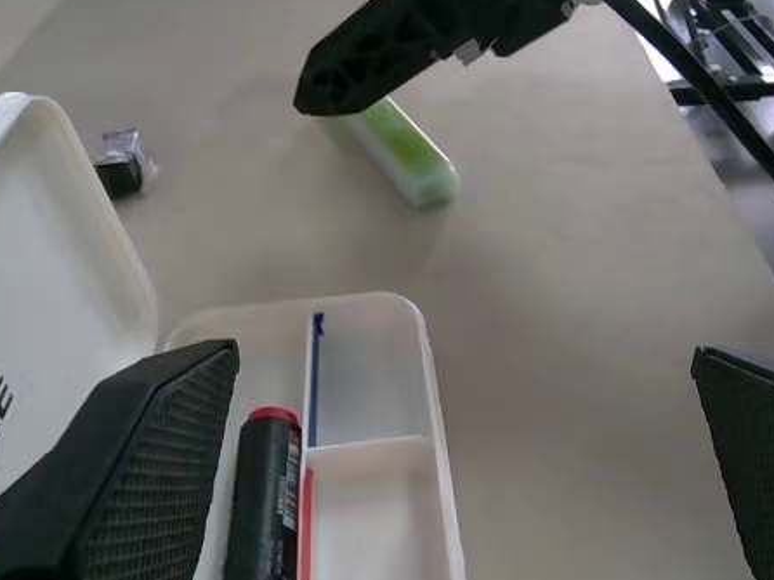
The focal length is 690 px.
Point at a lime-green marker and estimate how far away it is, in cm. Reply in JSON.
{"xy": [419, 171], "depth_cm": 26.8}
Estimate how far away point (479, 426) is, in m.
0.191
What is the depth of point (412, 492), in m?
0.176
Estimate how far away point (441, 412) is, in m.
0.195
